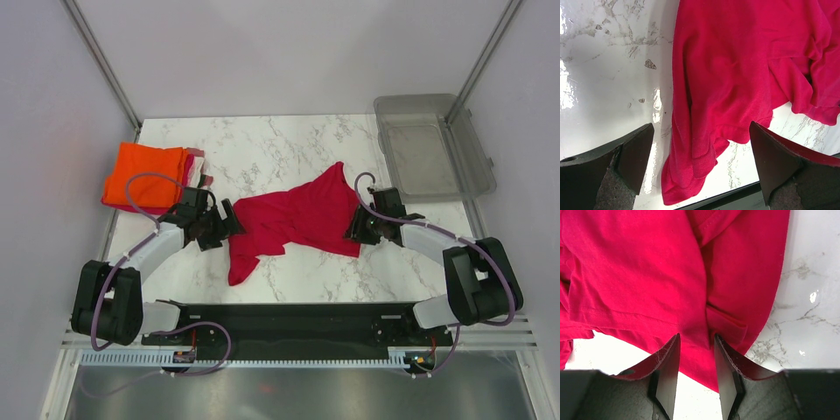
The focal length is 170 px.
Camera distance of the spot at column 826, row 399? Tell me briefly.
3.1 centimeters from the camera.
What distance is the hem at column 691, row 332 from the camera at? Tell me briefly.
14.8 centimeters from the camera.
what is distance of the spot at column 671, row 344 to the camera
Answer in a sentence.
It's roughly 11.9 centimeters from the lens.
